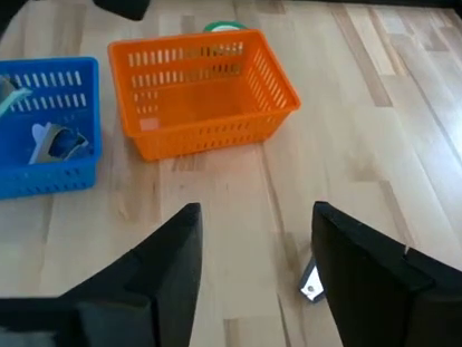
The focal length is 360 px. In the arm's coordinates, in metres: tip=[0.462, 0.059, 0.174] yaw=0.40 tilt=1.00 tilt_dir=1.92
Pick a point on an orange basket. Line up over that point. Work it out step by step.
Orange basket: pixel (208, 97)
Spot straight below the gripper: (227, 339)
Error right in the image ≈ -0.021 m
Error up in the image ≈ 0.232 m
Image right, in the arm's axes = (cos(yaw), sin(yaw)) = (cos(0.40), sin(0.40)) = (0.921, 0.389)
Image up, in the arm's axes = (-sin(yaw), cos(yaw)) = (-0.389, 0.921)
Move = error right * image right + error up * image up = -0.021 * (0.921, 0.389) + 0.232 * (-0.389, 0.921) = (-0.110, 0.206) m
New position = tip + move = (0.462, 0.059) + (-0.110, 0.206) = (0.352, 0.265) m
Distance to move = sqrt((-0.110)^2 + 0.206^2) = 0.234 m
Lined up before moving (within 0.02 m)? 0.234 >= 0.02, so no
